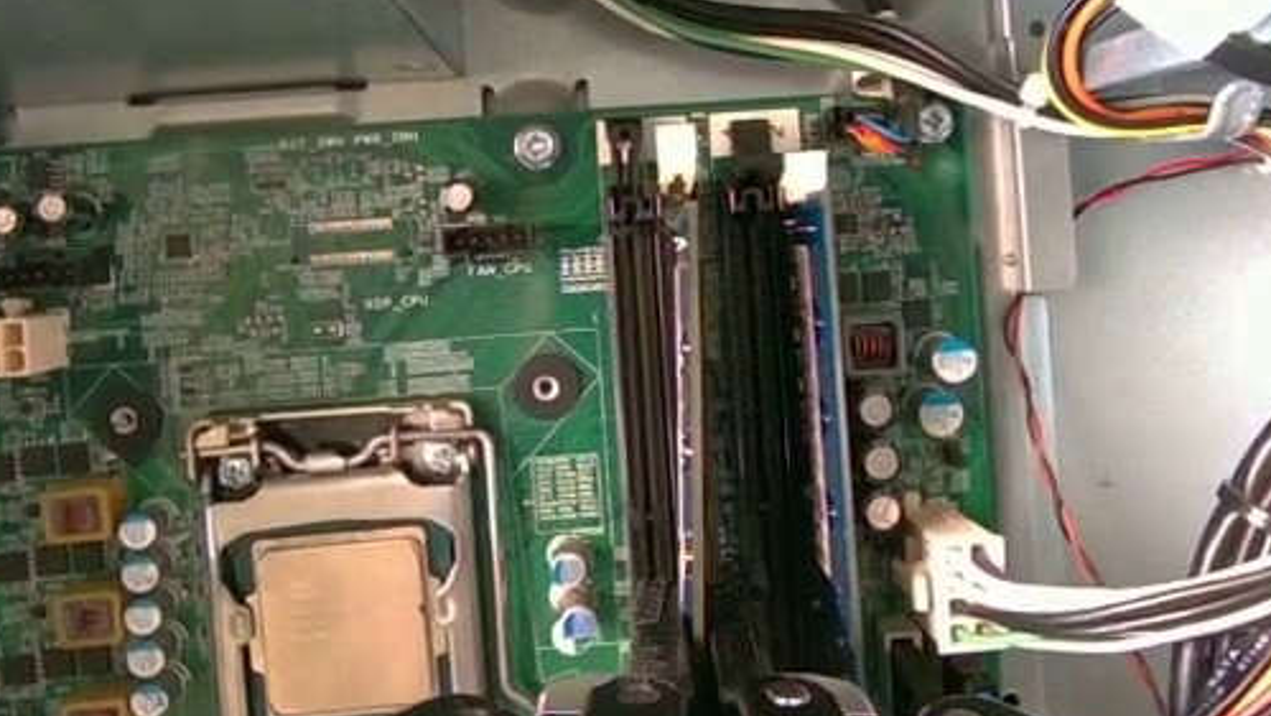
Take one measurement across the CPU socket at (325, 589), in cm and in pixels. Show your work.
Real size ≈ 5.0 cm
Endpoints: (212, 602), (501, 570)
Size in the image = sqrt((501 - 212)^2 + (602 - 570)^2) = 291 px
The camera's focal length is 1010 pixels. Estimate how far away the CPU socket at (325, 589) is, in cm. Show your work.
Distance = focal length * real size / size in the image = 1010 * 5.0 / 291 = 17.4 cm
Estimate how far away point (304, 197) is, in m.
0.18
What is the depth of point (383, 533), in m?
0.18
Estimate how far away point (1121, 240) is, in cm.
20.2
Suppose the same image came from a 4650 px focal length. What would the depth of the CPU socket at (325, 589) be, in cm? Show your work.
Distance = focal length * real size / size in the image = 4650 * 5.0 / 291 = 79.9 cm
